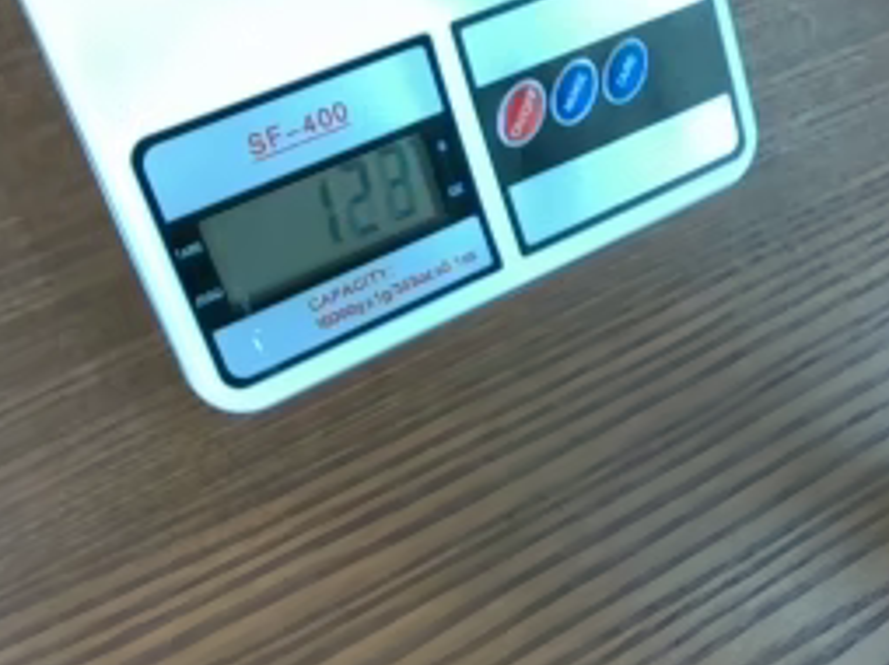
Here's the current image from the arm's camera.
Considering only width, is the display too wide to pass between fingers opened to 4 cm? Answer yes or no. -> No.
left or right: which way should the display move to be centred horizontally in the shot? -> Right.
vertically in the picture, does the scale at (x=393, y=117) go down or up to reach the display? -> Down.
